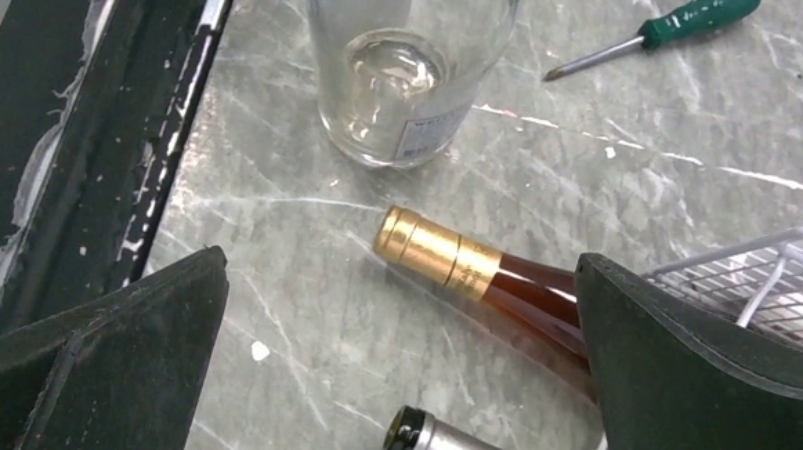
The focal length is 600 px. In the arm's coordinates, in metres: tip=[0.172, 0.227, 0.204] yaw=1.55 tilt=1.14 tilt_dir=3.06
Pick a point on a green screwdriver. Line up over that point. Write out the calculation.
Green screwdriver: pixel (720, 6)
Spot straight below the gripper: (363, 317)
Offset right in the picture ≈ 0.229 m
Offset up in the picture ≈ 0.204 m
Picture right, in the arm's axes = (cos(yaw), sin(yaw)) = (cos(1.55), sin(1.55)) = (0.021, 1.000)
Picture up, in the arm's axes = (-sin(yaw), cos(yaw)) = (-1.000, 0.021)
Move = offset right × picture right + offset up × picture up = 0.229 × (0.021, 1.000) + 0.204 × (-1.000, 0.021) = (-0.199, 0.233) m
New position = tip + move = (0.172, 0.227) + (-0.199, 0.233) = (-0.027, 0.460) m
Length of the move = √((-0.199)² + 0.233²) = 0.306 m
Lined up before moving (within 0.02 m)? 0.306 ≥ 0.02, so no
